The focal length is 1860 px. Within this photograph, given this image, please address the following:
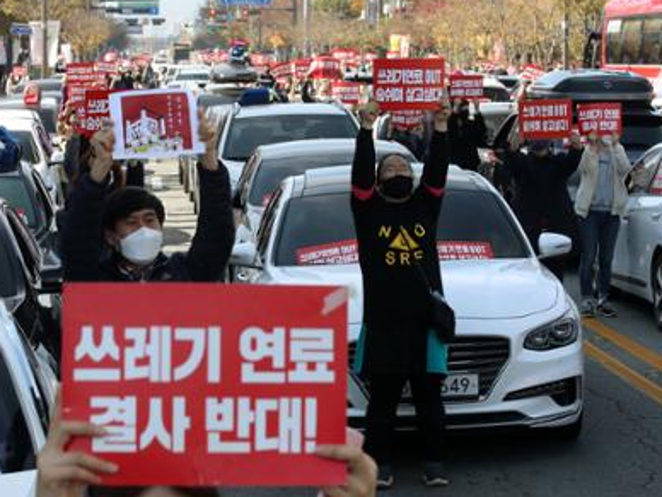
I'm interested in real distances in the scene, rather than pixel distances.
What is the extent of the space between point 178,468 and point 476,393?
21.9 ft

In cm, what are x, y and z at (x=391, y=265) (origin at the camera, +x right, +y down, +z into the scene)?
(28, 8, 871)

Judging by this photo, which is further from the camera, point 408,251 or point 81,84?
point 81,84

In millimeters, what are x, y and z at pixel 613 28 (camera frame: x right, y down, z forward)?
(6872, -5357, 45254)

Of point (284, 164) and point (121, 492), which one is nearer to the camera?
point (121, 492)

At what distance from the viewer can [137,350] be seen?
9.56 feet

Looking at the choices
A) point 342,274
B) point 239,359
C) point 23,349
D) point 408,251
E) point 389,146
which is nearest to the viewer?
point 239,359

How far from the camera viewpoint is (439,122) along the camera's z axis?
30.9 ft

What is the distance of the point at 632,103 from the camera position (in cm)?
2431

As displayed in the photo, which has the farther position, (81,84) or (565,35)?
(565,35)

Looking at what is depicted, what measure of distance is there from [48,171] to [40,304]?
1027 cm

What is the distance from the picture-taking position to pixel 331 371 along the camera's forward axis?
299 cm

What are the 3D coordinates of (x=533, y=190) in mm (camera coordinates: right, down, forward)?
(1637, -470, 15058)

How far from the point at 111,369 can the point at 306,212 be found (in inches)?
323

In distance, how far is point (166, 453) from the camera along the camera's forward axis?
115 inches

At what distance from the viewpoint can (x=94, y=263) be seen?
6.82 meters

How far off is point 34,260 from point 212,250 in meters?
3.68

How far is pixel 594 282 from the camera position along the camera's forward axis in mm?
16031

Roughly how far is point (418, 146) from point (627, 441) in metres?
12.2

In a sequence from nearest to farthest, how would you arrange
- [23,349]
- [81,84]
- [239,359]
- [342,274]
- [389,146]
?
[239,359] < [23,349] < [342,274] < [389,146] < [81,84]

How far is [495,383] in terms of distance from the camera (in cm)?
952

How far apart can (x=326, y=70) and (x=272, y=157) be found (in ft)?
99.3

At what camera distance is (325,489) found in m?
2.89
